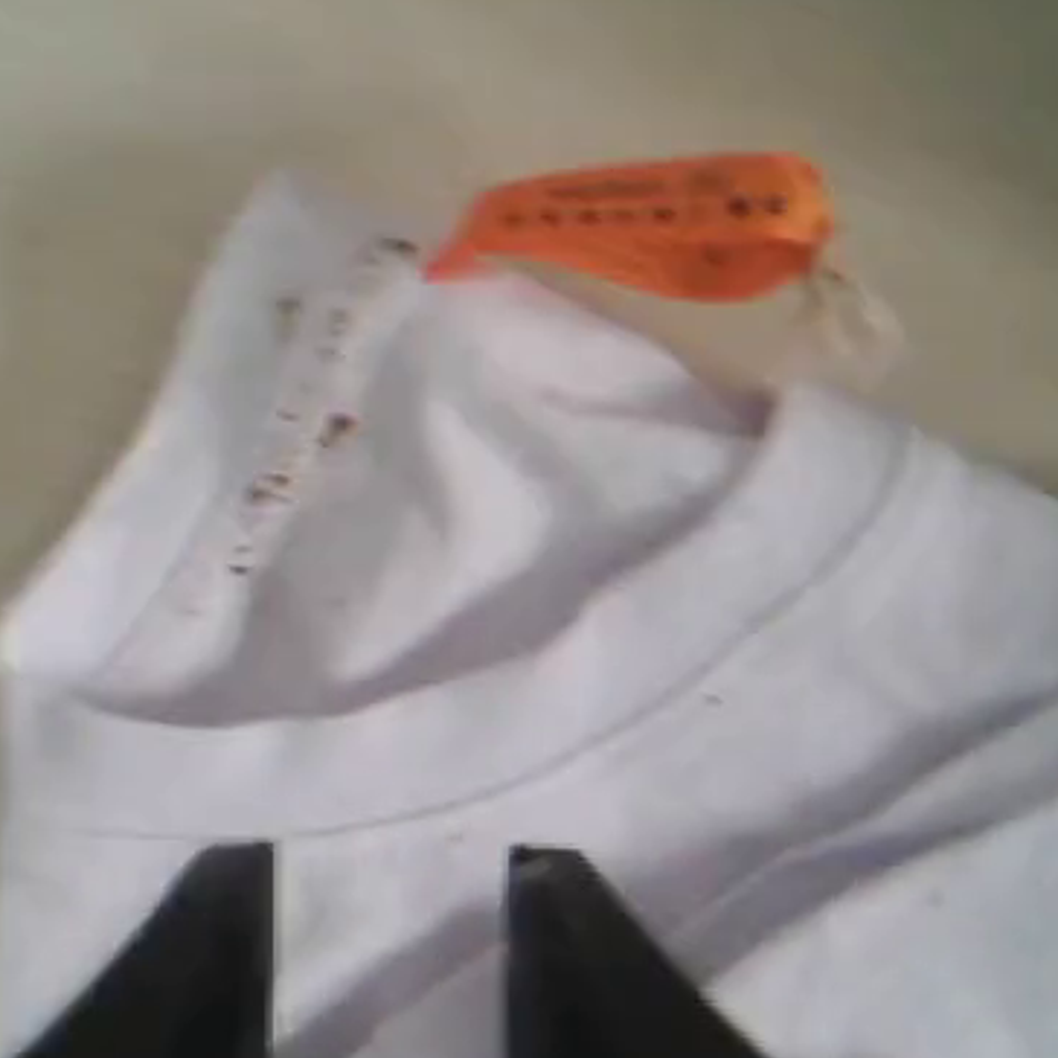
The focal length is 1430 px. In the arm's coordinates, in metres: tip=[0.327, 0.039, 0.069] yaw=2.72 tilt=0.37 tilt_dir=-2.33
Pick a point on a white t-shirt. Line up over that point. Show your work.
White t-shirt: pixel (440, 582)
Where the gripper would land: (319, 782)
Offset right in the picture ≈ 0.018 m
Offset up in the picture ≈ 0.029 m
Picture right, in the arm's axes = (cos(yaw), sin(yaw)) = (cos(2.72), sin(2.72)) = (-0.912, 0.409)
Picture up, in the arm's axes = (-sin(yaw), cos(yaw)) = (-0.409, -0.912)
Move = offset right × picture right + offset up × picture up = 0.018 × (-0.912, 0.409) + 0.029 × (-0.409, -0.912) = (-0.028, -0.019) m
Goal = tip + move = (0.327, 0.039) + (-0.028, -0.019) = (0.299, 0.020) m
Distance to move = √((-0.028)² + (-0.019)²) = 0.034 m
Lined up before the move (within 0.02 m)? 0.034 ≥ 0.02, so no
